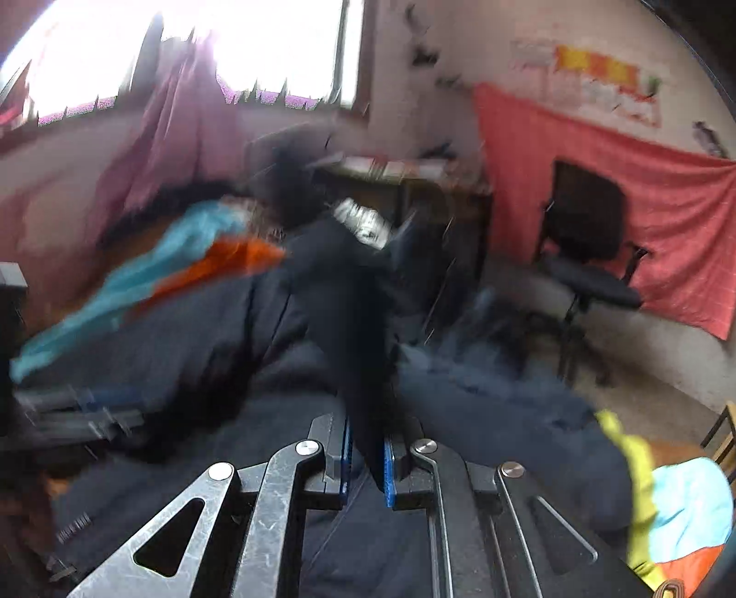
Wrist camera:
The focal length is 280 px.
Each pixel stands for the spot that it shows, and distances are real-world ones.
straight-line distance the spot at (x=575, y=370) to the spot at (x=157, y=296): 1.607 m
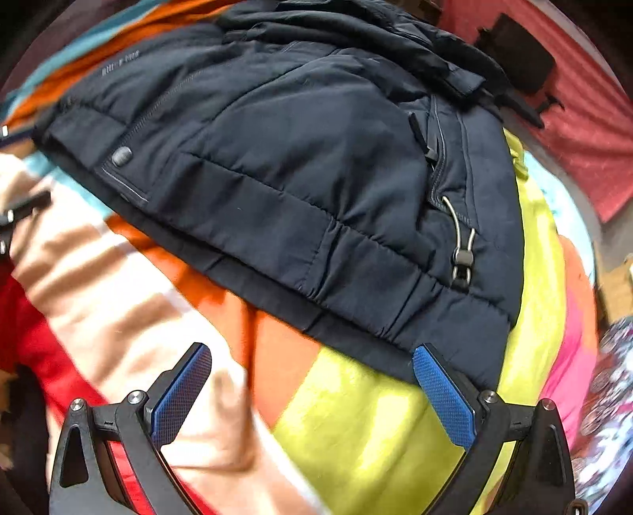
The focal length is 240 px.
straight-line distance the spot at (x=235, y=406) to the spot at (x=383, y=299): 0.093 m
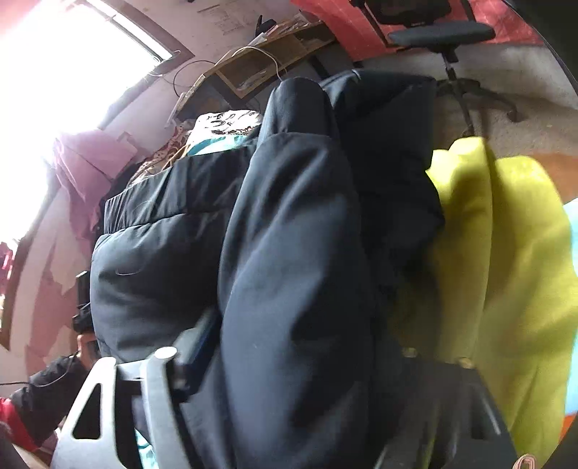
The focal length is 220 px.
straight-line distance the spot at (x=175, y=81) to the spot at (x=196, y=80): 0.107 m
